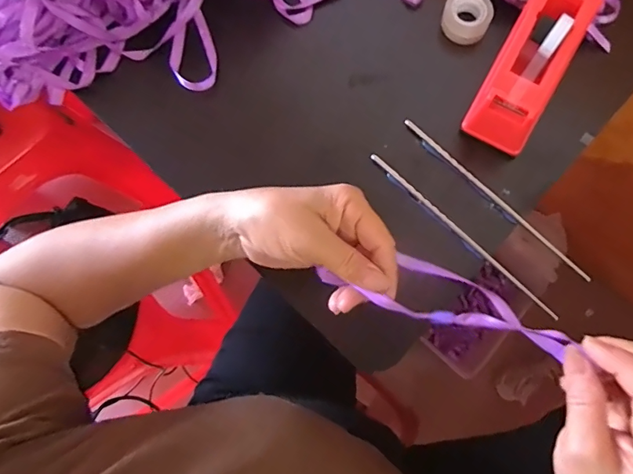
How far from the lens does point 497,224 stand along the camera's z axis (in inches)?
16.06

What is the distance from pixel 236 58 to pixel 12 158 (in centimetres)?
53.4

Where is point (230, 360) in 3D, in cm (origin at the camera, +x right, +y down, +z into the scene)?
(-11.1, 16.6, 63.5)

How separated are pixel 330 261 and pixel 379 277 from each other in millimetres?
35

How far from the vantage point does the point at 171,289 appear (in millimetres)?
1208

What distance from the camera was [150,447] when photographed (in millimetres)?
291

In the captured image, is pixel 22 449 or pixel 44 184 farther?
pixel 44 184

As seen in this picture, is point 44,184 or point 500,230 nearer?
point 500,230

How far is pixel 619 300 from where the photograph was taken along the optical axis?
1.04m

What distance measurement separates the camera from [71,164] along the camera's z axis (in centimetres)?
92.8

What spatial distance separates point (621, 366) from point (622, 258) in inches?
35.51

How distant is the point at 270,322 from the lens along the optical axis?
0.64 meters

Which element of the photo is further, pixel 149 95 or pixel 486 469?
pixel 486 469

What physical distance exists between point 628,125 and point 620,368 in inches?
23.17

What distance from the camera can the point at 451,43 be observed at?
1.585 ft

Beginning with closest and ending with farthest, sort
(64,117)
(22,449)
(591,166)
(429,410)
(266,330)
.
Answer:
(22,449)
(266,330)
(64,117)
(591,166)
(429,410)

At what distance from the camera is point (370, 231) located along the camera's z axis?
314 millimetres

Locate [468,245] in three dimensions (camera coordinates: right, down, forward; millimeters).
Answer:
(141, 8, 410)

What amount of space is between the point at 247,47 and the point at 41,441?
40.3 cm

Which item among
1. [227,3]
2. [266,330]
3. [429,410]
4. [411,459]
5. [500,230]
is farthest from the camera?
[429,410]

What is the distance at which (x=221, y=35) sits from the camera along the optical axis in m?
0.50

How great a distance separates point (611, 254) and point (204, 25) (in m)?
0.98

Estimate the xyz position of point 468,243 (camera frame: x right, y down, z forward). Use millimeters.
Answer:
(141, 6, 410)
